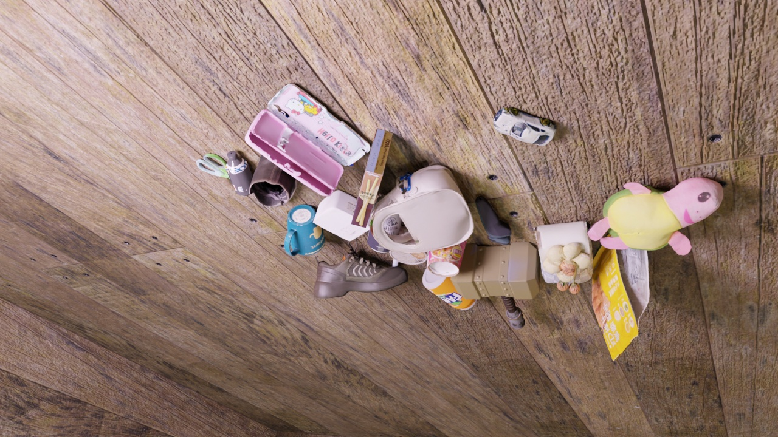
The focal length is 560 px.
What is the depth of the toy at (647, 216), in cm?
102.1
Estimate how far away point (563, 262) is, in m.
1.11
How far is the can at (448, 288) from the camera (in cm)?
140.2
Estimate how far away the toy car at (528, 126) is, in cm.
93.7
